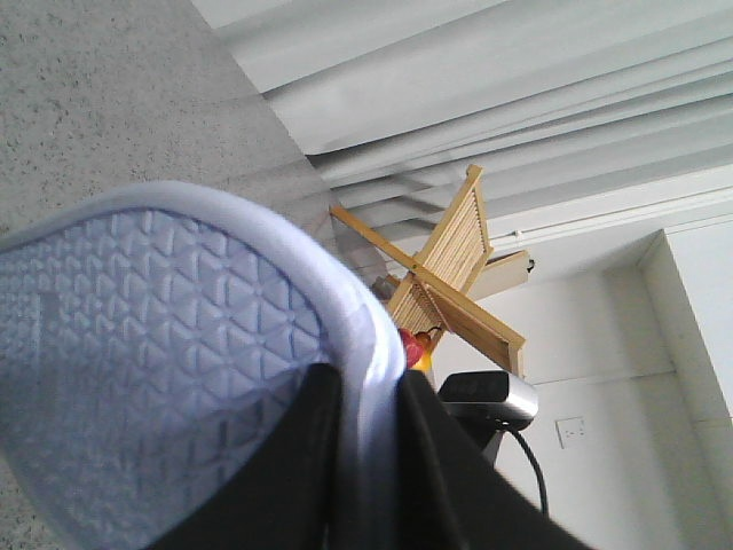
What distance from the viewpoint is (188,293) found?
13.1cm

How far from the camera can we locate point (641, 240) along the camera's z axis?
158.1 cm

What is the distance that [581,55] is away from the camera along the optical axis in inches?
30.91

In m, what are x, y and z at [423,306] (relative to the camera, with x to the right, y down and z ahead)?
(0.107, 0.103, 1.076)

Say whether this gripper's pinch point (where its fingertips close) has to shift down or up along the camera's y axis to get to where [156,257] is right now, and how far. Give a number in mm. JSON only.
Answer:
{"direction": "up", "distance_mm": 32}

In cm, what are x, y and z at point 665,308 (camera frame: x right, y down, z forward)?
(87.6, 16.5, 166.9)

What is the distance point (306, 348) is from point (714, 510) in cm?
197.3

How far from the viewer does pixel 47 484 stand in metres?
0.156

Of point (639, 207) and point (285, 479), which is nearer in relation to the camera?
point (285, 479)

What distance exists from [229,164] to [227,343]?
0.513 m

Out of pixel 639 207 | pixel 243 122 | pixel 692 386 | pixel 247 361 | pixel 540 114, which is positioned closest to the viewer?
pixel 247 361

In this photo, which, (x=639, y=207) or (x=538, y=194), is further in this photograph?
(x=639, y=207)

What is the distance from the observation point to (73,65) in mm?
382

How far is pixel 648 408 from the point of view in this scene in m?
1.752

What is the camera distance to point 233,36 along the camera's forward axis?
26.66 inches

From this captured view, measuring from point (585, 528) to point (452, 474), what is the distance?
193.9 cm

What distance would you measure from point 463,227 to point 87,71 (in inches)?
29.79

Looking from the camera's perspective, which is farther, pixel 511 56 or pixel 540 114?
pixel 540 114

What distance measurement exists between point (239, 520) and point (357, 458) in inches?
1.35

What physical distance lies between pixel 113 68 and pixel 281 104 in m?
0.395

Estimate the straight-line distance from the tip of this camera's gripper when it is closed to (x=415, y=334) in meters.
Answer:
0.943

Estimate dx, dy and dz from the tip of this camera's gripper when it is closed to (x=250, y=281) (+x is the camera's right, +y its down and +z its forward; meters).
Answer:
(-0.025, -0.027, 0.008)

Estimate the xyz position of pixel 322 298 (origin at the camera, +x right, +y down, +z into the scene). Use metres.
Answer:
(-0.009, 0.009, 0.116)

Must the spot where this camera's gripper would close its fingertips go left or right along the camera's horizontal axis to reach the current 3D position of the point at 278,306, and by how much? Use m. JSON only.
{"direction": "left", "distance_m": 0.019}

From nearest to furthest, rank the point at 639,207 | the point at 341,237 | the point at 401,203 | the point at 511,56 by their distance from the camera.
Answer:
the point at 511,56
the point at 341,237
the point at 401,203
the point at 639,207

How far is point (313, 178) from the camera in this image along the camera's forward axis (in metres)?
0.942

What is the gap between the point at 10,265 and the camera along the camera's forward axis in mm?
177
